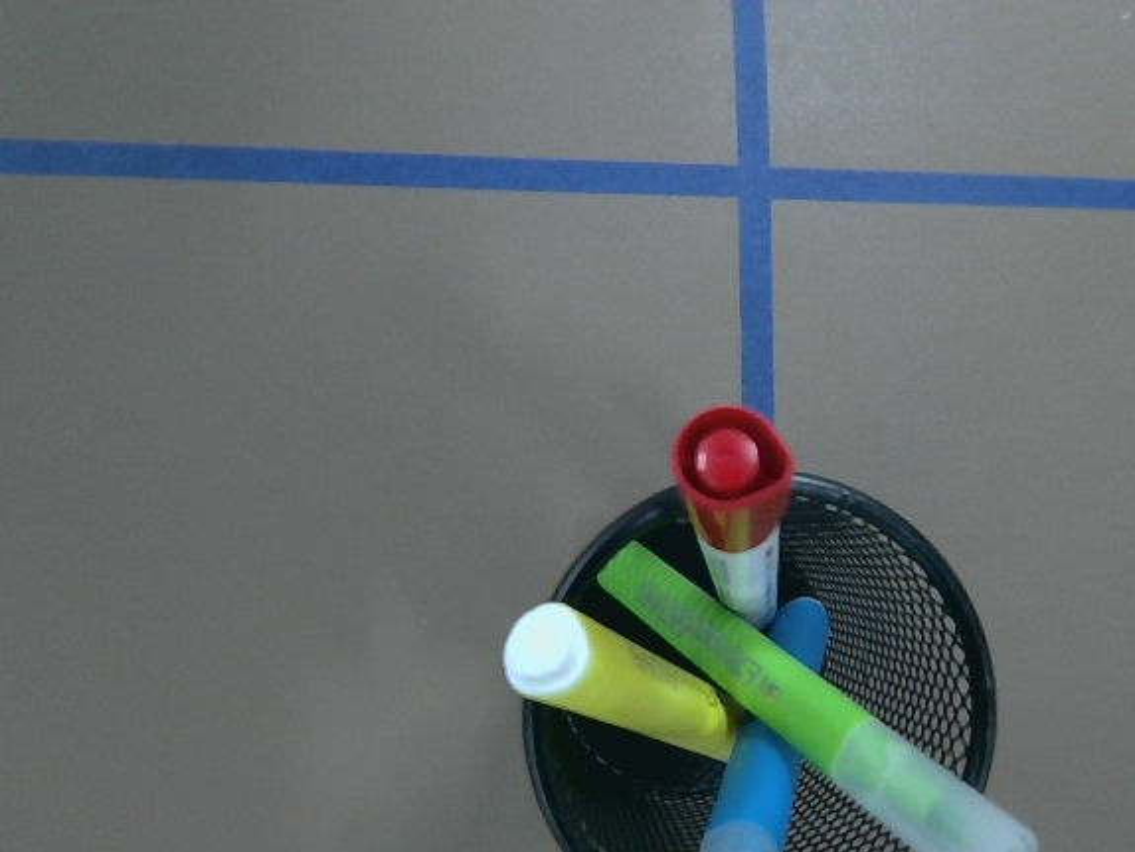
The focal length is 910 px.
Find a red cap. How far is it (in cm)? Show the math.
Location: (732, 459)
Edges: (684, 501), (788, 449)
Size in the image = √((788 − 684)² + (501 − 449)²) = 116 px
Real size ≈ 1.7 cm
Depth = focal length × real size ÷ size in the image = 910 × 1.7 ÷ 116 = 13.3 cm
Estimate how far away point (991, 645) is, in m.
0.28
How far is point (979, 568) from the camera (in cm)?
27.7
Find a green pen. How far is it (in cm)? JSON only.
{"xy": [960, 831], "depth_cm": 15.7}
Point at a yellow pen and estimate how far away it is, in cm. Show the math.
Location: (564, 661)
Edges: (609, 723), (635, 646)
Size in the image = √((635 − 609)² + (723 − 646)²) = 81 px
Real size ≈ 1.4 cm
Depth = focal length × real size ÷ size in the image = 910 × 1.4 ÷ 81 = 15.7 cm
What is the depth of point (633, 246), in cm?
27.2
